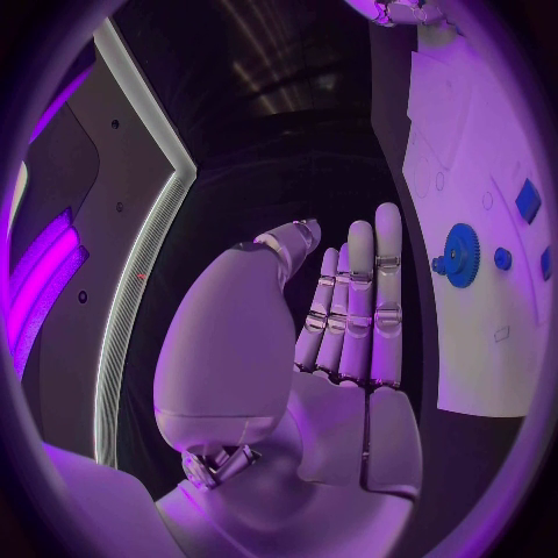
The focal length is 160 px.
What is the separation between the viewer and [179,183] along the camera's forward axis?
1.360 m

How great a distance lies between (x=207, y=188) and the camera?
126.0 cm

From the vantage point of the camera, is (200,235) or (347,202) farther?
(200,235)

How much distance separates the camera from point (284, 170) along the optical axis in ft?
3.318

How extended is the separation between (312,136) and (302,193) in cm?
53.3

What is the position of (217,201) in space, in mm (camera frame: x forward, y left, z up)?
(1135, 500, 496)

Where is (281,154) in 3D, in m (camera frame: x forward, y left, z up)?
(1.081, -0.005, 0.783)

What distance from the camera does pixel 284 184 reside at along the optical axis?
966 millimetres

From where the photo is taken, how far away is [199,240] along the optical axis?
1.061 metres

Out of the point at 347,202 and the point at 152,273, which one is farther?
the point at 152,273

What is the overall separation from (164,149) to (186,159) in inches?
10.68

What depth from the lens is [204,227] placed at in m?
1.089

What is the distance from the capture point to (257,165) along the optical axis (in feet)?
3.686

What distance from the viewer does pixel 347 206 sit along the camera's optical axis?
2.558ft

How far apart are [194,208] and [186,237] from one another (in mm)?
253

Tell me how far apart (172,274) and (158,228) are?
0.520 meters

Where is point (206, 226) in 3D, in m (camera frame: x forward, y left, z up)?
(1.084, 0.563, 0.324)

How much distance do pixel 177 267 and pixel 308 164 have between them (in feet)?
3.716

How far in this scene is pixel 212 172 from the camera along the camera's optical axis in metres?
1.336

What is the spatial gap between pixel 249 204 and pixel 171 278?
0.745 meters

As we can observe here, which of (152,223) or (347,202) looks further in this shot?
(152,223)
